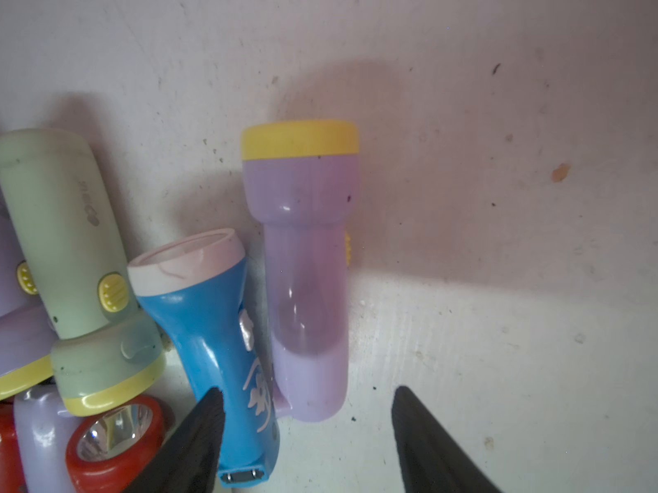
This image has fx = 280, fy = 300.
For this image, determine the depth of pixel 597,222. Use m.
Approximately 0.132m.
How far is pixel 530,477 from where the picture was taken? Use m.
Approximately 0.163m.
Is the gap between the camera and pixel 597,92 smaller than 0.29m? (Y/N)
Y.
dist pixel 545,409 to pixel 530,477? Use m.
I get 0.042m.
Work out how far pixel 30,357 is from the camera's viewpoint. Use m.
0.124m or so.
